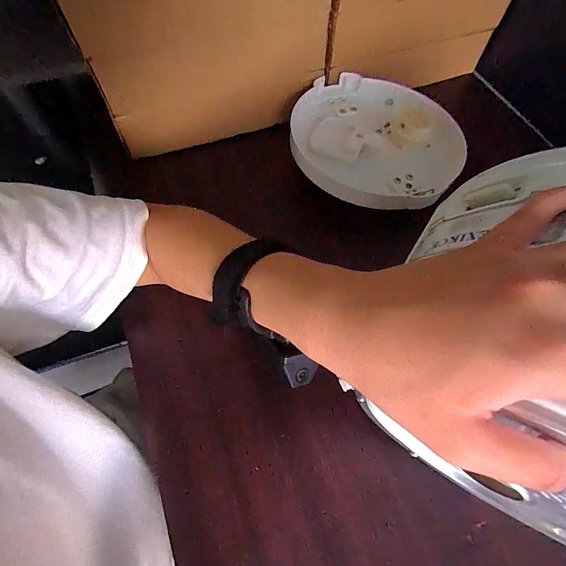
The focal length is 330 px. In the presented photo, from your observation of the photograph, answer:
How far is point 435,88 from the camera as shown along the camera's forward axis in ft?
1.785

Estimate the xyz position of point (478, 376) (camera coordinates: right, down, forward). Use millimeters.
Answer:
(70, 33, 120)

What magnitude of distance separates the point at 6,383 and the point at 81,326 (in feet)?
0.345

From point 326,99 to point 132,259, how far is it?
1.138ft

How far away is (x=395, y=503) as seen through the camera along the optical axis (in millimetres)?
279

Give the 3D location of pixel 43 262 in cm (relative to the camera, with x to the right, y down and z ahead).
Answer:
(-17.0, -1.5, 23.7)

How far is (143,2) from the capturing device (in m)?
0.292

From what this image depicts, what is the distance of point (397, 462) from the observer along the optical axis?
0.292m

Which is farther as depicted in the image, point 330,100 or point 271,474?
point 330,100

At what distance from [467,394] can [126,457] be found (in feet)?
1.020

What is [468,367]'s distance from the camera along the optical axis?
4.75 inches

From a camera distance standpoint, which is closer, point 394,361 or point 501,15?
point 394,361

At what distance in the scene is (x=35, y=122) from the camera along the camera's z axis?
576mm

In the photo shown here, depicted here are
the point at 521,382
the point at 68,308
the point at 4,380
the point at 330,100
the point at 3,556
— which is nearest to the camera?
the point at 521,382

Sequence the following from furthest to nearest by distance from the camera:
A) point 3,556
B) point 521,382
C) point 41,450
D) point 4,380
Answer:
point 41,450, point 4,380, point 3,556, point 521,382

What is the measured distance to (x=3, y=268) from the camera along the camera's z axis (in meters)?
0.220

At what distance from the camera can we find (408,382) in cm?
13.3

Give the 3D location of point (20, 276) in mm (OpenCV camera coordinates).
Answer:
(-181, -5, 230)

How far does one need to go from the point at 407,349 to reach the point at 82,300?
26.2 cm

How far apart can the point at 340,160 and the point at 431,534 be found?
371 millimetres

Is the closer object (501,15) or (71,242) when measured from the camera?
(71,242)

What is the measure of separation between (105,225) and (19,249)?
0.200 feet

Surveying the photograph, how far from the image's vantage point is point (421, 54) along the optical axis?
1.649ft
